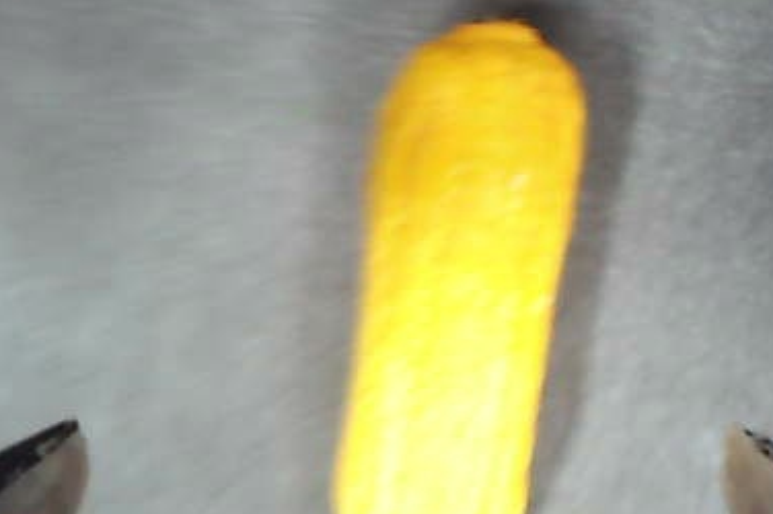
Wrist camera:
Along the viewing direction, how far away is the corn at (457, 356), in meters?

about 0.175 metres

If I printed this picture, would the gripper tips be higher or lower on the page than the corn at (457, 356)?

lower

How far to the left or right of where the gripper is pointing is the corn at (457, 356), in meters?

right 0.007 metres

